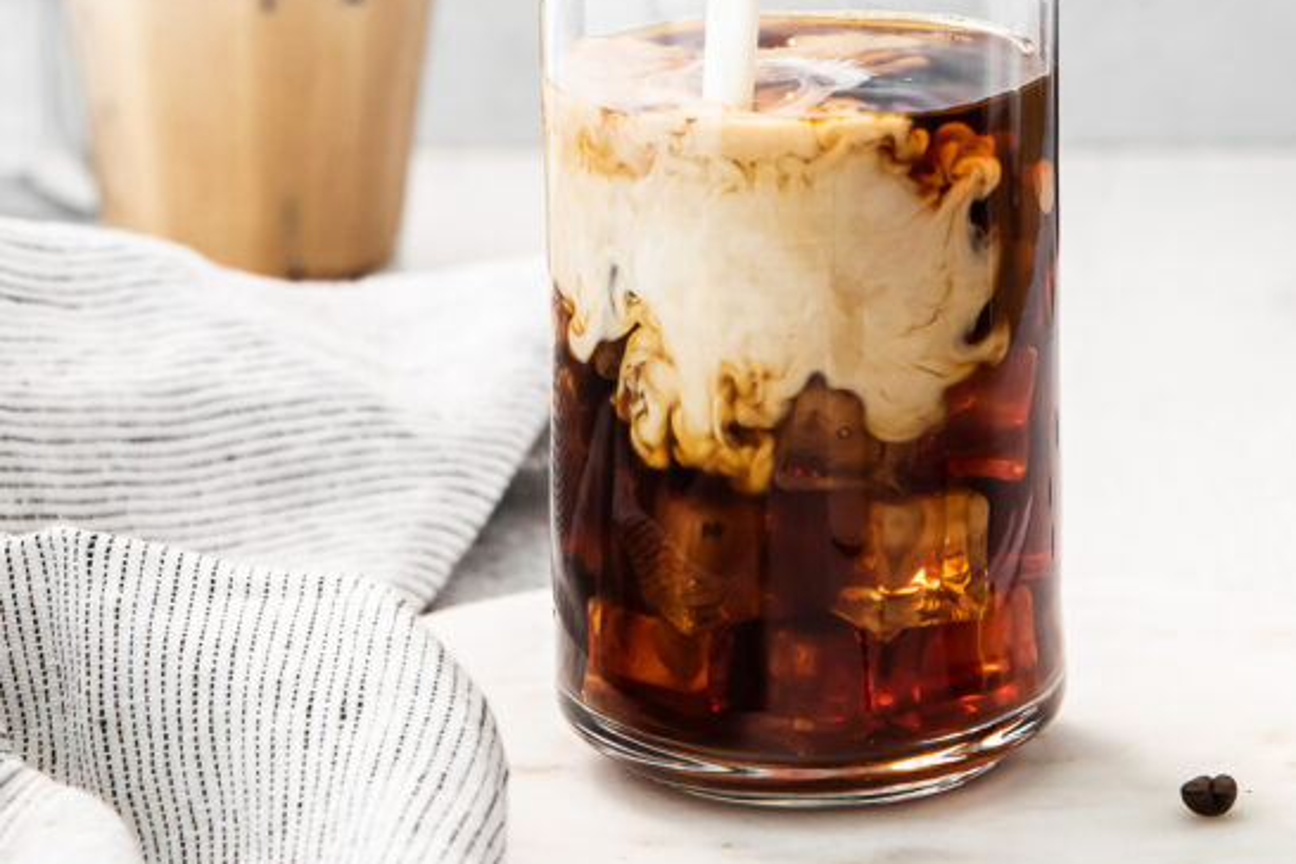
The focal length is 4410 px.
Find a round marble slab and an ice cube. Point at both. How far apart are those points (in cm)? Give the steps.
Round marble slab: at (1021, 858), depth ≈ 58.8 cm
Ice cube: at (919, 563), depth ≈ 59.2 cm
Difference across the image ≈ 4.1 cm
Depth difference = 59.2 − 58.8 = 0.4 cm
Straight-line distance = √(difference across the image² + depth difference²) = √(4.1² + 0.4²) = 4.1 cm
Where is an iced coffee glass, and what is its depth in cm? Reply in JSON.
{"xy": [808, 324], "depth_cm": 58.2}
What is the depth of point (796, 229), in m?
0.581
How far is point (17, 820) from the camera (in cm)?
56.3
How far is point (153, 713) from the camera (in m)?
0.604
